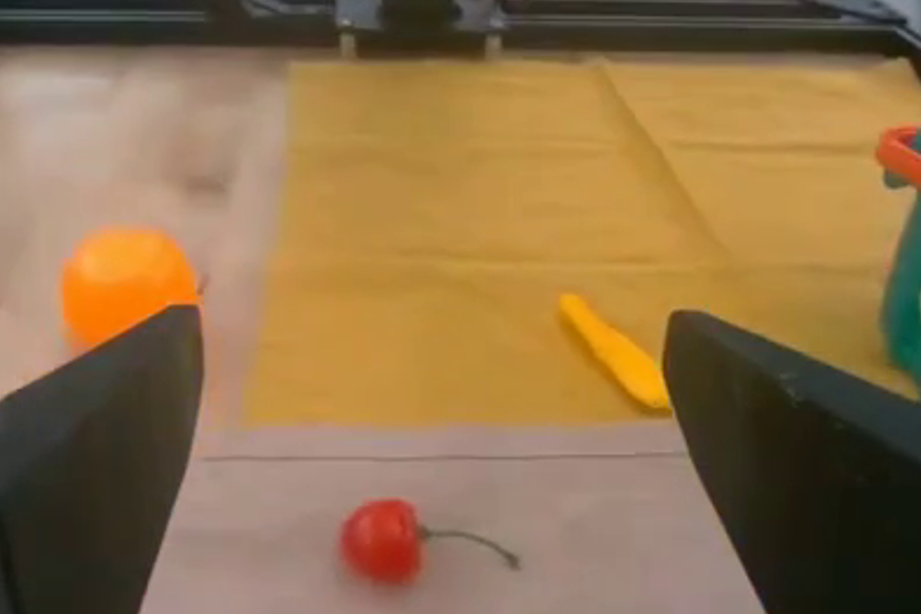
which way to nudge the arm for the orange ball, left or right
Left

In this camera frame, is the stem above or below where the gripper is pointing, i.e. should it move up or down?
Down

how far is the stem in front of gripper along the direction its pointing
In cm, please.
9.8cm

Forward gap along the approach axis between gripper tips and the orange ball? In cm, please.
16.8cm

